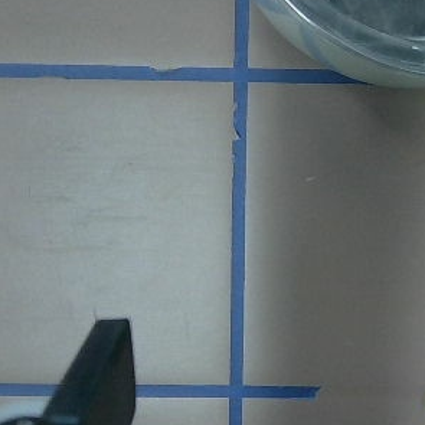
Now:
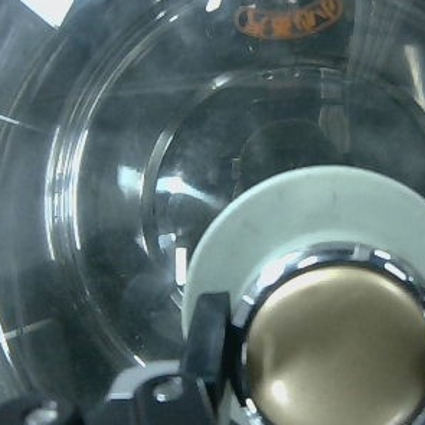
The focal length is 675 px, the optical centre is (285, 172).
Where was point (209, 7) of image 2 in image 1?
out of view
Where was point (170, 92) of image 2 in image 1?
out of view
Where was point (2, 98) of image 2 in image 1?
out of view
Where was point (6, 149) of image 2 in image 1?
out of view
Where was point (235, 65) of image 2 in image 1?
out of view
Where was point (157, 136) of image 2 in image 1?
out of view
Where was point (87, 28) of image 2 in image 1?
out of view
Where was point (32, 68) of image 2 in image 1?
out of view
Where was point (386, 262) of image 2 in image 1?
out of view
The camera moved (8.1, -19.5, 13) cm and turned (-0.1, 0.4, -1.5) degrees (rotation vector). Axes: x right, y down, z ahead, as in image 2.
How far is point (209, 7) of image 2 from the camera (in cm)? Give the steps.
Same point in image 1: out of view, so can't triangulate
Depth ~ 22.0 cm
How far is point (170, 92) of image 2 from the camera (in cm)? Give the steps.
Same point in image 1: out of view, so can't triangulate
Depth ~ 23.5 cm
